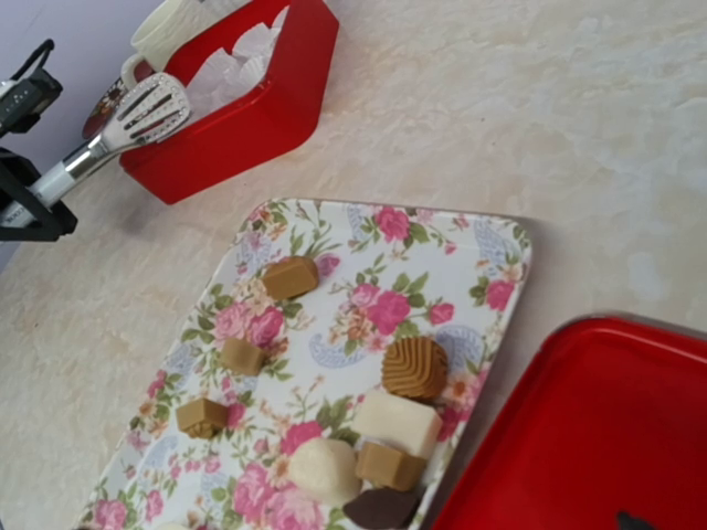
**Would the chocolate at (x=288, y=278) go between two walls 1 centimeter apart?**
nope

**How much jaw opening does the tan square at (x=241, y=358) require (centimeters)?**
2.4 centimeters

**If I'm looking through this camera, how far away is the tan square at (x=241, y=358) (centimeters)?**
30.3 centimeters

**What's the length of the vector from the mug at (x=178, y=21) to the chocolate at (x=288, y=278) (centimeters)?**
41.3 centimeters

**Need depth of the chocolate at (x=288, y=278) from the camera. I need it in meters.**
0.322 meters

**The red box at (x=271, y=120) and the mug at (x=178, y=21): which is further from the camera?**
the mug

